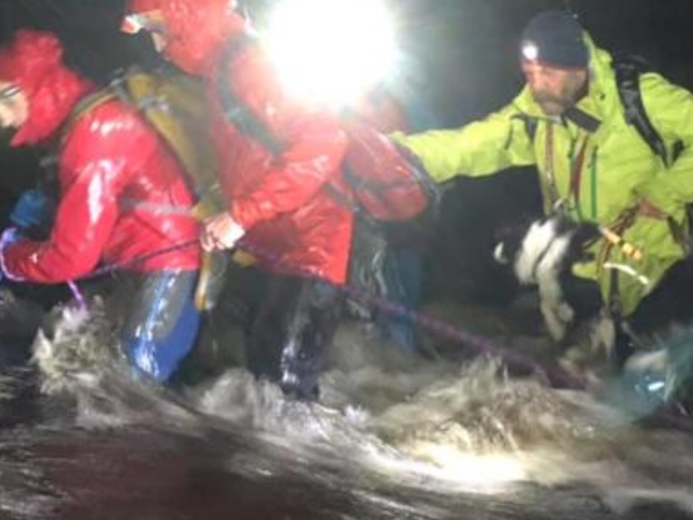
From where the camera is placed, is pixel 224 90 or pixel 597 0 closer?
pixel 224 90

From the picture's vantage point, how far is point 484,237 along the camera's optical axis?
38.9 ft

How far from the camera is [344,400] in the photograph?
5971 millimetres

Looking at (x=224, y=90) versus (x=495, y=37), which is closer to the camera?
(x=224, y=90)

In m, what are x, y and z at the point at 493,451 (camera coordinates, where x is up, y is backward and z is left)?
(-0.91, -5.17, -0.70)

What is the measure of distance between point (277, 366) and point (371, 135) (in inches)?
46.4

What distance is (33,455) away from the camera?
12.0ft

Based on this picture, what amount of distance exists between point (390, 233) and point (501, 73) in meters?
10.9

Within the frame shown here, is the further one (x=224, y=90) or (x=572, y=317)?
(x=572, y=317)

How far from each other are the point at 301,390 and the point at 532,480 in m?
1.13

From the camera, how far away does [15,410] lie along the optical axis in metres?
4.20

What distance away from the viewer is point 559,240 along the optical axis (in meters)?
5.73

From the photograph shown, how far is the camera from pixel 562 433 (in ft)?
18.0

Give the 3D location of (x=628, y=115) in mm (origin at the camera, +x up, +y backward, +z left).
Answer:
(705, -5244, -1375)

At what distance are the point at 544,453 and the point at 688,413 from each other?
1.32 metres

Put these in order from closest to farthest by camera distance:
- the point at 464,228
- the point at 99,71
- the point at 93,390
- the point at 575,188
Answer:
the point at 93,390
the point at 575,188
the point at 464,228
the point at 99,71

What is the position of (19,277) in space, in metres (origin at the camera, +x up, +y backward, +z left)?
(-0.08, -4.95, 1.46)

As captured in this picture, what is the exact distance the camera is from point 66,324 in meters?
5.23

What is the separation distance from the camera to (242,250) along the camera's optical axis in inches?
208

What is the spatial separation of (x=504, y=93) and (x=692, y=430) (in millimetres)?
10256

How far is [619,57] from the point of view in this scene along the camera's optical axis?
532cm

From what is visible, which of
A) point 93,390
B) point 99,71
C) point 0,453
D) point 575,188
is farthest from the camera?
point 99,71

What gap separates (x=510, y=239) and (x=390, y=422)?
1.32 meters
